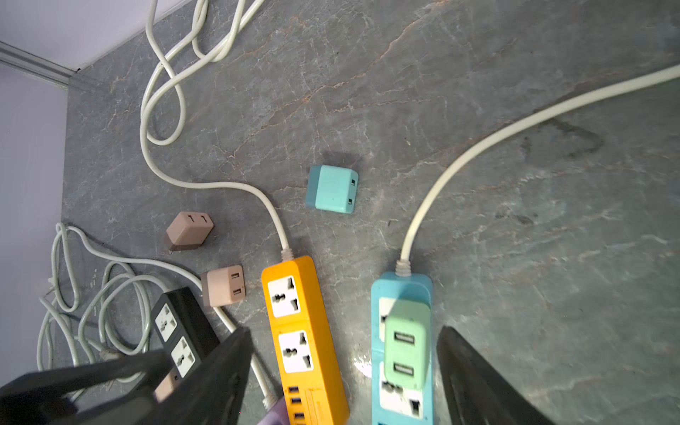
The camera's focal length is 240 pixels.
1. If the jaws kept going straight ahead, would they pass within 4 cm of the blue power strip?
A: Yes
B: No
B
2. Shift the hand to face the teal adapter at column 334, row 182: how much over and up or down?
0.6 cm left; 0.2 cm up
3. To center the gripper on the teal plug at column 409, row 317, go left or right?
A: right
B: left
A
4. After a 6.2 cm push forward along its pointing axis, is the end effector still shy of the teal plug at column 409, row 317?
A: No
B: Yes
A
5. What is the projected distance from the fingertips to the teal adapter at column 334, row 182 along the approach direction?
A: 15.4 cm
B: 9.1 cm
A
6. How far does the hand need to go straight ahead to be even with the blue power strip?
A: 23.6 cm
B: 13.9 cm
C: 40.1 cm
D: 8.2 cm
D
